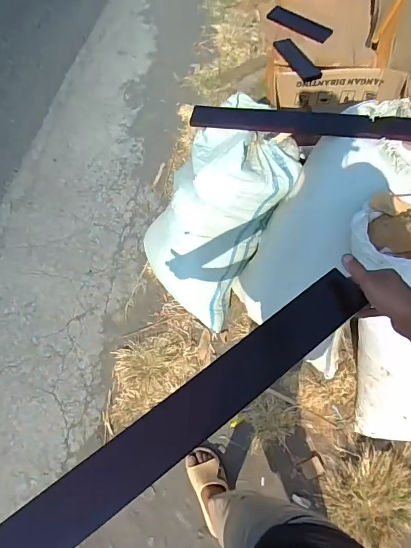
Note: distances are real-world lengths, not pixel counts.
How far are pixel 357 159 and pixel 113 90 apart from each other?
152.6 centimetres

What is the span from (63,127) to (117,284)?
0.940 meters

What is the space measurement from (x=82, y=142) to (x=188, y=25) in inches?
43.05

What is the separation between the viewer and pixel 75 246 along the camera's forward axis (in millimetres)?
1652

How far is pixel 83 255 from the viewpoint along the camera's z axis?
64.34 inches

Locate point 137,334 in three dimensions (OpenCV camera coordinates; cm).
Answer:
(-26.2, 23.1, 147.7)

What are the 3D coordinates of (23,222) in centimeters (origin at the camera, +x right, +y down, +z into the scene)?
(-80.5, -22.8, 169.5)

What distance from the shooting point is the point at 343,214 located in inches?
45.68

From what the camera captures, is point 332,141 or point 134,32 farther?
point 134,32

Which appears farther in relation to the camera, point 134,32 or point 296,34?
point 134,32

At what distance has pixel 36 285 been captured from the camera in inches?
61.72

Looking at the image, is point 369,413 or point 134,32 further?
point 134,32

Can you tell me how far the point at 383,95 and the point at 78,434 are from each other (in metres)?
1.708

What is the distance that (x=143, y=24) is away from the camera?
2.380m

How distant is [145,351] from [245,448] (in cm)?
49.1

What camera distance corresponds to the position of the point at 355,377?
1352 mm

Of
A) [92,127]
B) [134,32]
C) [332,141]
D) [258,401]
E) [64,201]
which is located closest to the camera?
[332,141]

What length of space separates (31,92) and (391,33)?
5.661 feet

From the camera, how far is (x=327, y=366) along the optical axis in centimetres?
135.0

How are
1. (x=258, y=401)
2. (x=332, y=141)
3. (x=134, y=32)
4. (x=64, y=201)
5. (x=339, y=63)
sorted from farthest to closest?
(x=134, y=32), (x=64, y=201), (x=339, y=63), (x=258, y=401), (x=332, y=141)

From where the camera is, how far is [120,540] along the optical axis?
1173 mm

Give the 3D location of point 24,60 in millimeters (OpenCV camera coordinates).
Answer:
(-984, -1159, 2085)

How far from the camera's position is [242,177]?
1.182 meters
